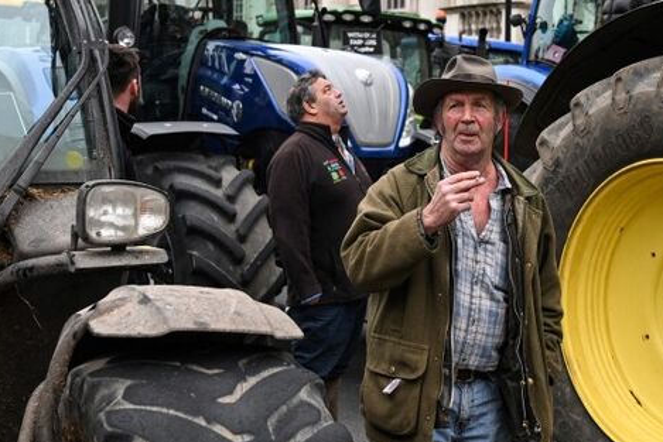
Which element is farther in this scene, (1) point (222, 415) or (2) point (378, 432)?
(2) point (378, 432)

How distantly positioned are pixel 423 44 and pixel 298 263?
11.8 m

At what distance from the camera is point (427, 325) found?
398 centimetres

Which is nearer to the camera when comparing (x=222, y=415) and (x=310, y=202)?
(x=222, y=415)

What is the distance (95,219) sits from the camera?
11.3 ft

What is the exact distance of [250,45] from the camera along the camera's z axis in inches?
362

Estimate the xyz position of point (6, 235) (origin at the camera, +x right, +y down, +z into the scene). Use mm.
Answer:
(-908, 39, 3757)

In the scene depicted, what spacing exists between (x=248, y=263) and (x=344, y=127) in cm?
157

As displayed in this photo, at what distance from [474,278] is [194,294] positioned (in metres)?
1.31

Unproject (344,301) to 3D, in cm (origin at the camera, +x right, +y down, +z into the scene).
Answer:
(6, 40, 661)

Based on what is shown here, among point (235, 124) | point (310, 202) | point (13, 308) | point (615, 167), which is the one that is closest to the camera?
point (13, 308)

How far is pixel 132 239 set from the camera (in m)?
3.46

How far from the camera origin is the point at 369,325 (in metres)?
4.16

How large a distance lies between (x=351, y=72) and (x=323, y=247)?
2.95m

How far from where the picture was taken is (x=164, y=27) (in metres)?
9.74

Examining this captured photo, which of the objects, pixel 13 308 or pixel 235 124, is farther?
pixel 235 124

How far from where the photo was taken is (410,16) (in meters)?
17.7

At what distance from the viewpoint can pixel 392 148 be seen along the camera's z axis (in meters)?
9.39

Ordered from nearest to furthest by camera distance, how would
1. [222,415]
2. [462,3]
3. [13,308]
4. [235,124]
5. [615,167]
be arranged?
[222,415] < [13,308] < [615,167] < [235,124] < [462,3]

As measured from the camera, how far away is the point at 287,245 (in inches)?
254

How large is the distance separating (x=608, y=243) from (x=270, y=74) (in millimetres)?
3670

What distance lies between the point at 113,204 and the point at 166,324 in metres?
0.72

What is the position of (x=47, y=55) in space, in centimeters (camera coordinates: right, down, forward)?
(-92, -54, 436)
